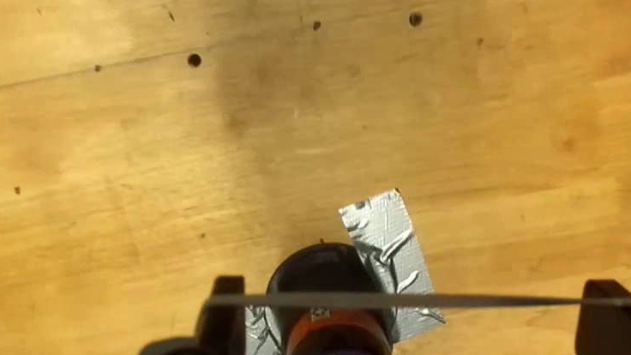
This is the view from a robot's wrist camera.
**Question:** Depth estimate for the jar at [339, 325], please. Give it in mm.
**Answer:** About 393 millimetres.

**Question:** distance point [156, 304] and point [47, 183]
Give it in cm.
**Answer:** About 13 centimetres.

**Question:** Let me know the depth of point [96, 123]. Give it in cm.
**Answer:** About 46 centimetres.

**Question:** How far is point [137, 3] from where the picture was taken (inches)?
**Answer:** About 17 inches.

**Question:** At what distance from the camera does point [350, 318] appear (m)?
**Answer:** About 0.40 metres.

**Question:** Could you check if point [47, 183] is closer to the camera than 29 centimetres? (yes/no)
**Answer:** No.

